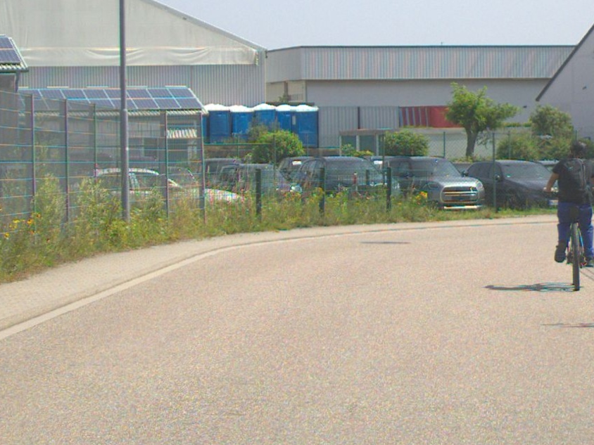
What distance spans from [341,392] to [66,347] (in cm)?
367

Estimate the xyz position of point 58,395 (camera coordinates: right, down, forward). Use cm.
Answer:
(-141, 102, 1442)

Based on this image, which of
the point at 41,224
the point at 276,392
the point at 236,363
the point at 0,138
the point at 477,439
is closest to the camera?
the point at 477,439

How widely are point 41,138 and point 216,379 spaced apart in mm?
13556

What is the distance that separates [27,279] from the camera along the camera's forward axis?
25.7 meters

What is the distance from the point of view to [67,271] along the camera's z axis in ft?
90.2

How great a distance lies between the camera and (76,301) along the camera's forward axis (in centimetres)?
2222

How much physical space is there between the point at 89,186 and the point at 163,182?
19.3 feet

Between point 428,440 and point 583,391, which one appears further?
point 583,391

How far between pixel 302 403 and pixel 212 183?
27220 millimetres

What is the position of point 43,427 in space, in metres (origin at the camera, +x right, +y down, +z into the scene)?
(-1.33, 1.07, 12.79)

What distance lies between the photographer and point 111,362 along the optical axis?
16491 mm

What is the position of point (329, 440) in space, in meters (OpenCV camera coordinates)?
(0.17, 1.10, 12.27)

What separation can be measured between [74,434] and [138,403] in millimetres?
1570

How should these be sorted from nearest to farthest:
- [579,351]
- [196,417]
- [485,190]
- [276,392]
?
1. [196,417]
2. [276,392]
3. [579,351]
4. [485,190]

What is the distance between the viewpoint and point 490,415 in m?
13.4

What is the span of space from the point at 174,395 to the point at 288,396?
68 cm

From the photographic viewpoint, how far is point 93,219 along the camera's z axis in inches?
1261

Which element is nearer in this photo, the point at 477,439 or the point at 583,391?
the point at 477,439

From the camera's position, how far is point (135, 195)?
35151mm

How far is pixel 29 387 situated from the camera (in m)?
14.9

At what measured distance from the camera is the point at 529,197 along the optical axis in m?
54.7

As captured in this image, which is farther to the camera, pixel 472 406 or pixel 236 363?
pixel 236 363
